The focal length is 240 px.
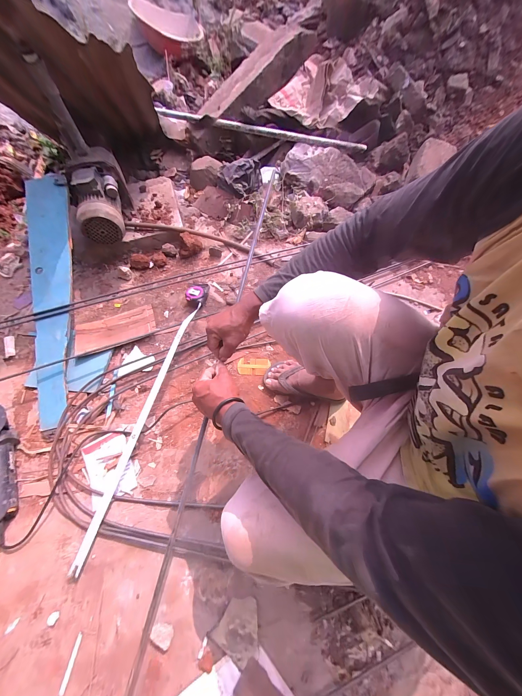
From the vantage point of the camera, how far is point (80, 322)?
832 mm

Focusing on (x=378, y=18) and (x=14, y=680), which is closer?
(x=14, y=680)

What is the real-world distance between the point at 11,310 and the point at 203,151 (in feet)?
3.37

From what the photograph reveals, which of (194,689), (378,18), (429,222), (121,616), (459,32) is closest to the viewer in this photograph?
(429,222)

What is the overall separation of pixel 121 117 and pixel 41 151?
2.158 feet

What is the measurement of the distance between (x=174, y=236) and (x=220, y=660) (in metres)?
1.19

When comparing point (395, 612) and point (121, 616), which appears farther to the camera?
point (121, 616)

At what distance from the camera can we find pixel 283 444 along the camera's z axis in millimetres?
327

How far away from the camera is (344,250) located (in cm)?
37.4

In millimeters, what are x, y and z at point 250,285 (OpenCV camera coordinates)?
(-38, -230, 886)

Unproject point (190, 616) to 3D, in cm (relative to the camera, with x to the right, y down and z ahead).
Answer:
(-15.0, 57.1, 51.0)

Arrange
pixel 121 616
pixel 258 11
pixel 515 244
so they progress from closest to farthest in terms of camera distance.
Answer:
pixel 515 244
pixel 121 616
pixel 258 11

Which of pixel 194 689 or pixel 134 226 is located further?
pixel 134 226

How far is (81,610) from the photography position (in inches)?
20.43

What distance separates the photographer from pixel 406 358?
1.083 feet

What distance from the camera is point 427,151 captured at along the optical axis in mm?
912

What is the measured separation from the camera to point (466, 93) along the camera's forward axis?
96.0 centimetres

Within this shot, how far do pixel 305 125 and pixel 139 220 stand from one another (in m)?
0.81

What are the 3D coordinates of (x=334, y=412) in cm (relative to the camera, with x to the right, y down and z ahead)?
(21.0, 18.3, 68.7)

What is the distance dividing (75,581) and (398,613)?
70.0cm

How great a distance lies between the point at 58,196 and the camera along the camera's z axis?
79.7 cm

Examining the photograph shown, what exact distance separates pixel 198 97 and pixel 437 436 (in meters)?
2.01

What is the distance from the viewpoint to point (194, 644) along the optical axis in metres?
0.49
